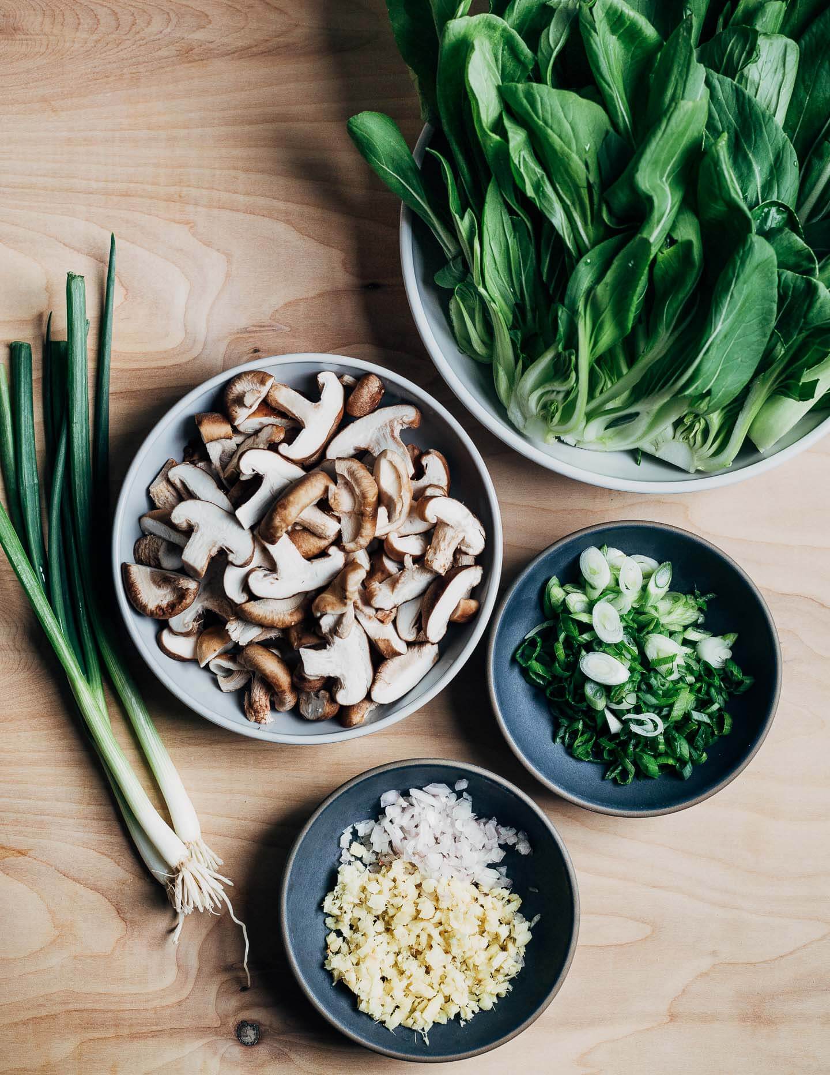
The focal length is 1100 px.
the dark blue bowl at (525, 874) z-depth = 21 inches
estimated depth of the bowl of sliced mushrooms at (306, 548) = 19 inches
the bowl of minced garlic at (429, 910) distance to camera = 20 inches
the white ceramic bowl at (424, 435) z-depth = 20 inches
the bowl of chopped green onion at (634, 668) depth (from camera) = 20 inches
